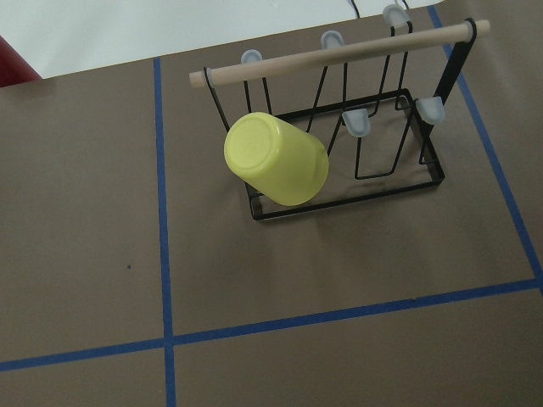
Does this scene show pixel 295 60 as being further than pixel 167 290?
No

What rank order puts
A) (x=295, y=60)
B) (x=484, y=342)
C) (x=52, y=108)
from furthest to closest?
(x=52, y=108), (x=484, y=342), (x=295, y=60)

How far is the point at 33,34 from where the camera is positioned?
2.533ft

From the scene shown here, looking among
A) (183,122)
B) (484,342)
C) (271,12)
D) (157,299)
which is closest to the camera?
(484,342)

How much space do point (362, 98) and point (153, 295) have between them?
0.352 meters

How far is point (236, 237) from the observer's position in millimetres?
467

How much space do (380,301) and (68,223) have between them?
0.390 metres

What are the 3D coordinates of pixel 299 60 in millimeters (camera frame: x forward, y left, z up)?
(326, -23, 120)

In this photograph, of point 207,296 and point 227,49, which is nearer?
point 207,296

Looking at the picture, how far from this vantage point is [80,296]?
0.462 meters

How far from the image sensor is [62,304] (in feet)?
1.514

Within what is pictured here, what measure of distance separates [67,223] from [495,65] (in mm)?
588

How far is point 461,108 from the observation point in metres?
0.497

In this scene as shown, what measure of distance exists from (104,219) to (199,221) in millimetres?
123

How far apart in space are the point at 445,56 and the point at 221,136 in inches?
12.54

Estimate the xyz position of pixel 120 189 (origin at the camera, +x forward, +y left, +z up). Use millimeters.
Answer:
(507, 195, 20)

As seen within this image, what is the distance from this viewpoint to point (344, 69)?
528 mm

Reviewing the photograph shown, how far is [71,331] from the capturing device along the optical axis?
0.449 m

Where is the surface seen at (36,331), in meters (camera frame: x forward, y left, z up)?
(0.453, 0.272, -0.146)

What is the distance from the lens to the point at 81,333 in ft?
1.466

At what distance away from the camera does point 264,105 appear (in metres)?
0.530

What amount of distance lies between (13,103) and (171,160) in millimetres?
273
